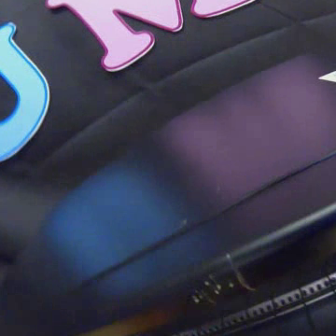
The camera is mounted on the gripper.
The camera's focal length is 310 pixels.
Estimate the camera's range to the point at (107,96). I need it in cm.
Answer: approx. 61.1 cm
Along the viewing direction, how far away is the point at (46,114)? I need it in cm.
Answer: approx. 63.7 cm
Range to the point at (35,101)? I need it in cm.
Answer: approx. 62.6 cm
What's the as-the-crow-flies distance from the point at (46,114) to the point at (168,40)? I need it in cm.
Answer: approx. 30.6 cm
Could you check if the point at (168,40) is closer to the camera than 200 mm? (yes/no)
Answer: no
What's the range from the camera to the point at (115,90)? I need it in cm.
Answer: approx. 60.5 cm
